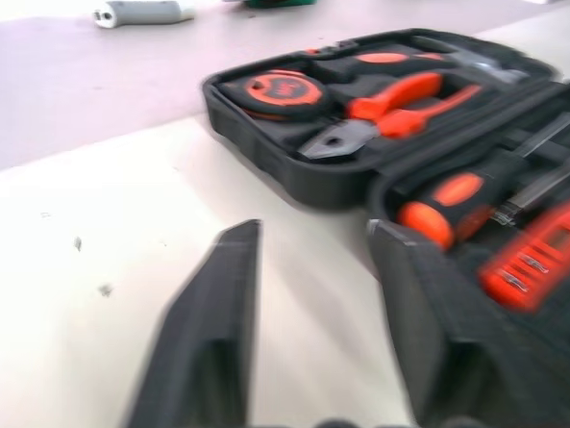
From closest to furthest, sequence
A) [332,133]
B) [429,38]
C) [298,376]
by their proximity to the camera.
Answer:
1. [298,376]
2. [332,133]
3. [429,38]

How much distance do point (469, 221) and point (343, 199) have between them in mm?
56

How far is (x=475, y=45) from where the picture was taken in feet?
1.054

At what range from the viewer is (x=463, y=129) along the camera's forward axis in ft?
0.677

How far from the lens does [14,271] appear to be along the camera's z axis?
148 millimetres

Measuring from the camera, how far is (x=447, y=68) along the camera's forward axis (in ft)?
0.927

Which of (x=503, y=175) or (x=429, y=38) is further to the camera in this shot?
(x=429, y=38)

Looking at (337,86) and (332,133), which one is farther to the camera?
(337,86)

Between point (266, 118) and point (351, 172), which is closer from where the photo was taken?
point (351, 172)

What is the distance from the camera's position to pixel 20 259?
153 millimetres

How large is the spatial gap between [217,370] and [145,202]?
0.413 ft

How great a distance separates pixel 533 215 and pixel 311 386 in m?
0.125

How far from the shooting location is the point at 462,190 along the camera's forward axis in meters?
0.169

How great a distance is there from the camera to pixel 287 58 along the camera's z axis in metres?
0.271

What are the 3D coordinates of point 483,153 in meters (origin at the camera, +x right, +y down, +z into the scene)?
(0.103, -0.032, 0.198)

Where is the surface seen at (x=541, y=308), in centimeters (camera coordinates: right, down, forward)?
(8.5, 3.1, 12.5)

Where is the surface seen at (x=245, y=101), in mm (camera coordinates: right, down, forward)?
(-23, -67, 226)

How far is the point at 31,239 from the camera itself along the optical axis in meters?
0.162

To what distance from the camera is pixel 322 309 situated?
14.0cm

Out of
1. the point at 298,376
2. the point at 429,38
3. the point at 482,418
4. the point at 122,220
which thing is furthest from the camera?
the point at 429,38

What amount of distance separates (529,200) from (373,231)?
3.89 inches

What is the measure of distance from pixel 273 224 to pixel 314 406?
83mm

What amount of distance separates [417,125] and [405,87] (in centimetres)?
4.6
